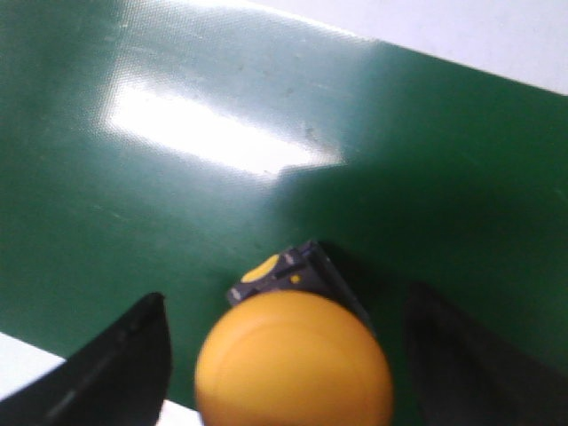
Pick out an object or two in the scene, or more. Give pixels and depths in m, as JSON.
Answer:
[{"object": "yellow cap", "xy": [295, 362], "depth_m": 0.092}]

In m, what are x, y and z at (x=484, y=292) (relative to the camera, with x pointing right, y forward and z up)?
(0.070, 0.152, -0.031)

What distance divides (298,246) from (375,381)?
0.209ft

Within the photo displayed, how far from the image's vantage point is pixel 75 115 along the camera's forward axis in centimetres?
16.5

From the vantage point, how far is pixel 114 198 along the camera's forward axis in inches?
6.48

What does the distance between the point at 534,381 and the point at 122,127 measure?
14.7 centimetres

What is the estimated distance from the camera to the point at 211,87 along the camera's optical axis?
0.159 meters

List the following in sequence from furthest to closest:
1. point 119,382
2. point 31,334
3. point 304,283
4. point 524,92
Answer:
point 31,334, point 524,92, point 304,283, point 119,382

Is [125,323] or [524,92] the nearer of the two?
[125,323]

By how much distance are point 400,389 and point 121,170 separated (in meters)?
0.129

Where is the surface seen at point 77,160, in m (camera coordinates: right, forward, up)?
(-0.077, 0.166, 0.016)

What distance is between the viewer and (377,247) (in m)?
0.155

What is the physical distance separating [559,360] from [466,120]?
0.088m

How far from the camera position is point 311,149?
0.156 metres

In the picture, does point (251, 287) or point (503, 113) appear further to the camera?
point (503, 113)

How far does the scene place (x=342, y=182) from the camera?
0.510 ft

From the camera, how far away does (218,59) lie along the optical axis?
0.521 ft

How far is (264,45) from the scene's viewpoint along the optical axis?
157 mm
